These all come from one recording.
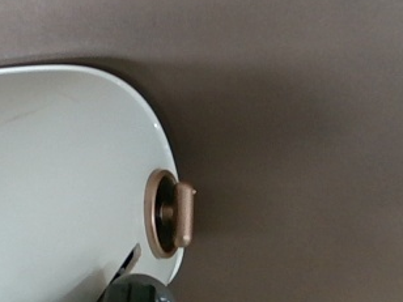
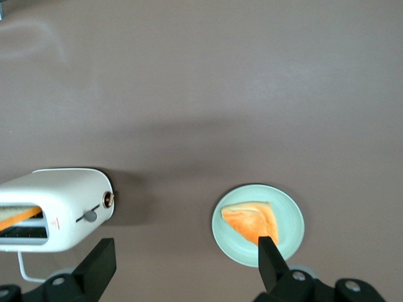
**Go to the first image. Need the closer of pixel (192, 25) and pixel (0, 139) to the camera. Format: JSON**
{"answer": "pixel (0, 139)"}

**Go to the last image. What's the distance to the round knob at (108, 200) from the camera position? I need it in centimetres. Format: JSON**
{"answer_cm": 55}

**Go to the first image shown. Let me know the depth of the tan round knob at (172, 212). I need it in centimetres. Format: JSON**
{"answer_cm": 22}

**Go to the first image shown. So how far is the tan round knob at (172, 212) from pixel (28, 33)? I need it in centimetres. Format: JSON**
{"answer_cm": 12}

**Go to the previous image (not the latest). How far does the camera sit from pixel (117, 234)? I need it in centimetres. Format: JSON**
{"answer_cm": 18}

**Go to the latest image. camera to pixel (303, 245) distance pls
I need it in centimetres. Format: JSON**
{"answer_cm": 56}

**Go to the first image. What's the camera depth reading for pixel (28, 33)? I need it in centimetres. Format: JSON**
{"answer_cm": 25}

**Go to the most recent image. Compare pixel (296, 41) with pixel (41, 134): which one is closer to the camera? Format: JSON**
{"answer": "pixel (296, 41)"}

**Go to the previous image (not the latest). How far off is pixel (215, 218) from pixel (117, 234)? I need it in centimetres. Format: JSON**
{"answer_cm": 9}

